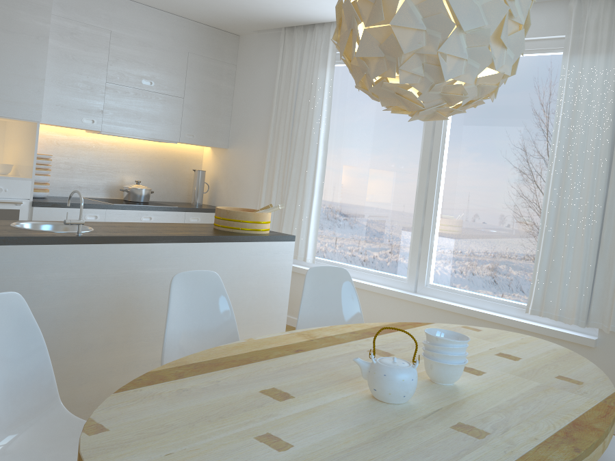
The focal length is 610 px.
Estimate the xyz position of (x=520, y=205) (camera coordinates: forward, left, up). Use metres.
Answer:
(4.21, -1.49, 0.17)

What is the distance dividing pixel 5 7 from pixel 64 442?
346 cm

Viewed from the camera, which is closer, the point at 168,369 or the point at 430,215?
the point at 168,369

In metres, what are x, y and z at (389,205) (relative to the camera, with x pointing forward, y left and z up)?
(4.94, -0.67, 0.21)

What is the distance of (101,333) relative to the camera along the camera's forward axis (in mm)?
3129

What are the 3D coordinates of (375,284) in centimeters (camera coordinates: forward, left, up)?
(492, -55, -44)

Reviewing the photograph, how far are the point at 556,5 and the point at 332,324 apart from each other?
8.61ft

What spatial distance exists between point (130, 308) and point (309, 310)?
3.12ft

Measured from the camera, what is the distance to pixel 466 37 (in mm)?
1718

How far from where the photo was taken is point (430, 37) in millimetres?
1713

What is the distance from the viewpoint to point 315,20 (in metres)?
5.14

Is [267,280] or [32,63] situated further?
[32,63]

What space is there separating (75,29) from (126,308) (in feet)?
8.94

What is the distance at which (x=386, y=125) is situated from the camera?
195 inches

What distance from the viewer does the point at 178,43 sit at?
18.1ft

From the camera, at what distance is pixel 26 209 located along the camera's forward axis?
4558 millimetres

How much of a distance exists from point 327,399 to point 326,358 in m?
0.39

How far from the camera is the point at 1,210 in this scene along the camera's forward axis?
443 cm

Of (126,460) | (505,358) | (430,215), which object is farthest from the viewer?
(430,215)

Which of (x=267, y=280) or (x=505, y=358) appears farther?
(x=267, y=280)

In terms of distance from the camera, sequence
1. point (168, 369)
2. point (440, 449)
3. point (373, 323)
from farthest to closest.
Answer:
1. point (373, 323)
2. point (168, 369)
3. point (440, 449)

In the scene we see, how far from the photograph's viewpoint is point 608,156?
12.0 feet

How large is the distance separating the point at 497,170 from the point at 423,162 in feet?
1.96
